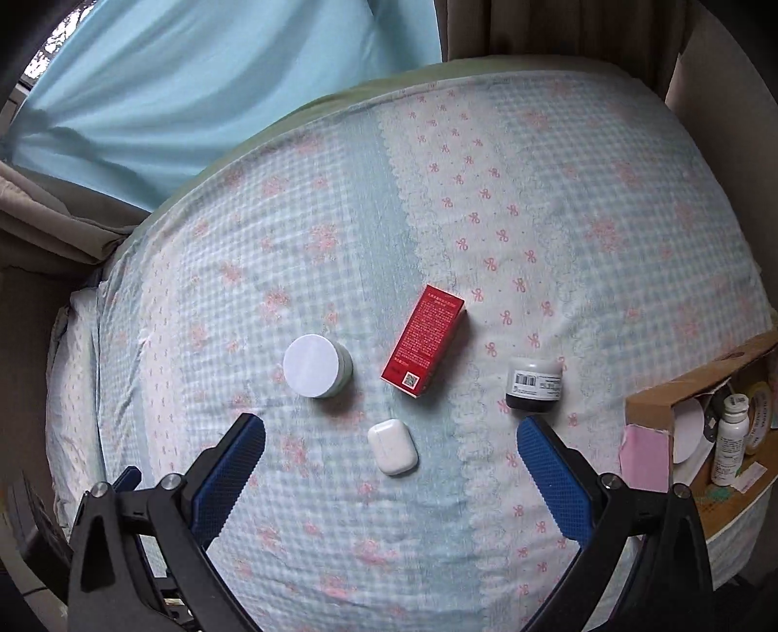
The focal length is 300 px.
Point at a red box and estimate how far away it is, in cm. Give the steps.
Position in the image: (425, 339)
Edge pixels: (400, 389), (448, 293)
Size in the image = sqrt((448 - 400)^2 + (389 - 293)^2) = 107 px
True size: about 10.4 cm
Distance from the camera = focal length * true size / size in the image = 300 * 10.4 / 107 = 29.2 cm
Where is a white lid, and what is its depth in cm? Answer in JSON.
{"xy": [311, 359], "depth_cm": 31.4}
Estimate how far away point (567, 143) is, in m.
0.302
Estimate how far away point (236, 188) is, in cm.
45.2
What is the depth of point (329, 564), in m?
0.303
